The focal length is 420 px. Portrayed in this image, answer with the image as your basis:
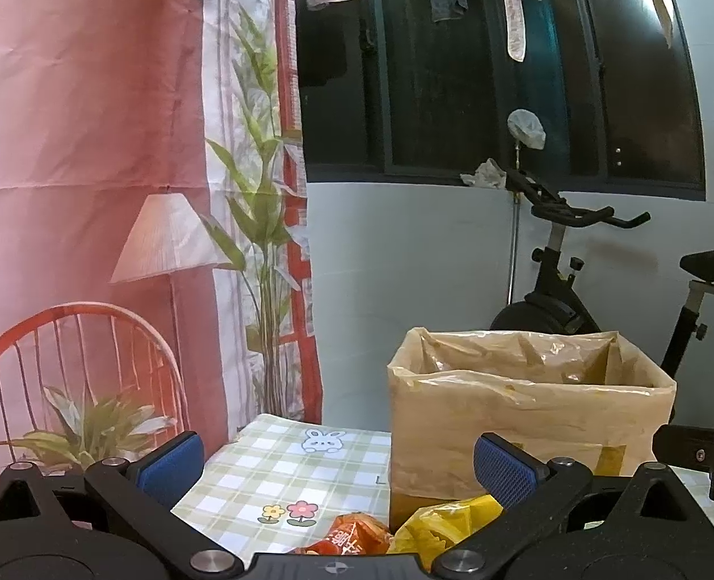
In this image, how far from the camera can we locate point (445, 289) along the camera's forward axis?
1.703 metres

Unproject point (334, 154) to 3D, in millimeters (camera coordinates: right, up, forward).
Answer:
(-83, 531, 1596)

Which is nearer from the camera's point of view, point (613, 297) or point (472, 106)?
point (613, 297)

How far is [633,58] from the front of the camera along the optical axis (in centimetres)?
130.2

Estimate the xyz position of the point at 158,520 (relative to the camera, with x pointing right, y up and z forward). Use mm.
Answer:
(-37, -42, 64)

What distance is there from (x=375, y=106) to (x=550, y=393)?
5.022 feet

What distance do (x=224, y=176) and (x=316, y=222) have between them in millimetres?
657

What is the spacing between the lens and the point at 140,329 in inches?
21.06

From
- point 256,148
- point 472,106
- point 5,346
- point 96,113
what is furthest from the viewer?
point 472,106

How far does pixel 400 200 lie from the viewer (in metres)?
1.555

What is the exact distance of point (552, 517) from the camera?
0.067 metres

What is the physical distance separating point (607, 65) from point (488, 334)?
1665 millimetres

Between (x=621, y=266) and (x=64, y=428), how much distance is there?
5.807ft

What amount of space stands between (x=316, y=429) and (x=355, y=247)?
2.707 ft

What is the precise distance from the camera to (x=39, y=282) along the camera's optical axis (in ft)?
1.237

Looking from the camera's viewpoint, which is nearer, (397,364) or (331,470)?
(397,364)

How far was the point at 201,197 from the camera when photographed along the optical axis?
2.167 ft

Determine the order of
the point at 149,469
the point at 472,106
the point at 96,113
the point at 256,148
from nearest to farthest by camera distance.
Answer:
the point at 149,469, the point at 96,113, the point at 256,148, the point at 472,106

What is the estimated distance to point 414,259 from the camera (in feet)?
5.283

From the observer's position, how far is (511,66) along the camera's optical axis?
185.9cm

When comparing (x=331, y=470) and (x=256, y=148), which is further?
(x=256, y=148)

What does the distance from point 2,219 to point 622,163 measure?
194.1 cm

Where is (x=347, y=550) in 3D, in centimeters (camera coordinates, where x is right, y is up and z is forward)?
(-0.8, -25.5, 36.2)
